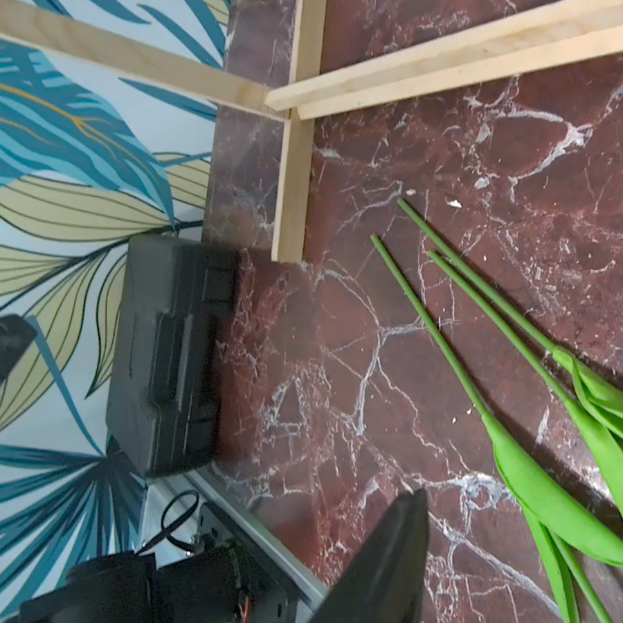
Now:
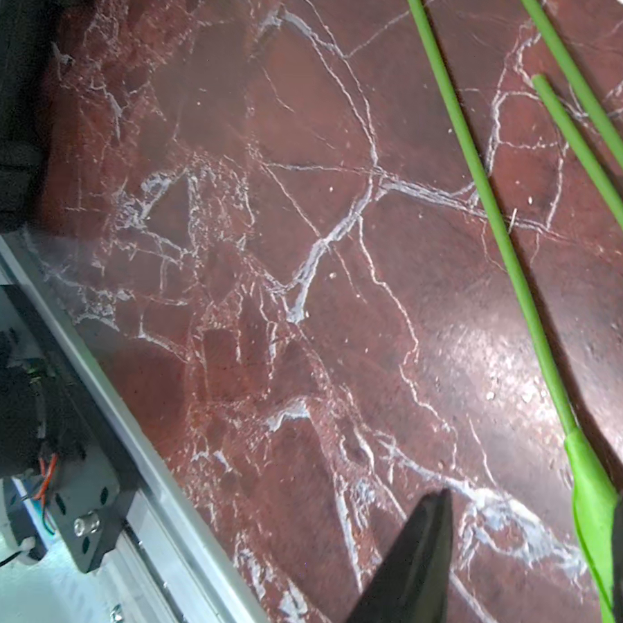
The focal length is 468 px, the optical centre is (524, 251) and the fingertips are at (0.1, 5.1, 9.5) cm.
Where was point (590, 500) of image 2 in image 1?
[498, 444]
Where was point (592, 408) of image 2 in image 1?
[496, 400]
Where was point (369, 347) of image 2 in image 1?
[396, 427]
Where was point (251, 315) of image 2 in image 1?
[339, 443]
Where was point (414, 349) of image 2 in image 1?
[416, 415]
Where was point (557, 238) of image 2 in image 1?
[459, 322]
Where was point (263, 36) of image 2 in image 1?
[317, 286]
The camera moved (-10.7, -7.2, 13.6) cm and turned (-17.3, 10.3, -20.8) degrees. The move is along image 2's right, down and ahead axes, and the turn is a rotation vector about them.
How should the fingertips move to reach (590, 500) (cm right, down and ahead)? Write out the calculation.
In image 1: (498, 444)
Lens distortion: small
With the camera's turn undone = (498, 444) rotated by (17.3, -10.3, 20.8) degrees = (377, 264)
Shift in y = 264 - 500 = -236 px
Pixels from centre = 264 - 251 = 13 px
Depth = (focal length × move down - pixels from centre × move ahead) / shift = (468 × (-7.2) - 13 × 13.6) / (-236) = (-3369.6 - 176.8) / (-236) = -3546.4 / (-236) = 15.0 cm
Right of the camera ≈ 2.1 cm
Down from the camera ≈ 7.5 cm
From the fingertips = (right, down, depth) - fingertips = (2.1, 7.5, 15.0) - (0.1, 5.1, 9.5) = (2.0, 2.4, 5.5) cm
Between the fingers? no
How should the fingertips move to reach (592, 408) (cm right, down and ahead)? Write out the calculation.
In image 1: (496, 400)
Lens distortion: small
With the camera's turn undone = (496, 400) rotated by (17.3, -10.3, 20.8) degrees = (388, 225)
Shift in x = 388 - 592 = -204 px
Pixels from centre = 388 - 524 = -136 px
Depth = (focal length × move right - pixels from centre × move ahead) / shift = (468 × (-10.7) - (-136) × 13.6) / (-204) = (-5007.6 - (-1849.6)) / (-204) = -3158 / (-204) = 15.5 cm
Right of the camera ≈ 2.3 cm
Down from the camera ≈ 4.9 cm
From the fingertips = (right, down, depth) - fingertips = (2.3, 4.9, 15.5) - (0.1, 5.1, 9.5) = (2.2, -0.2, 6.0) cm
Between the fingers? no
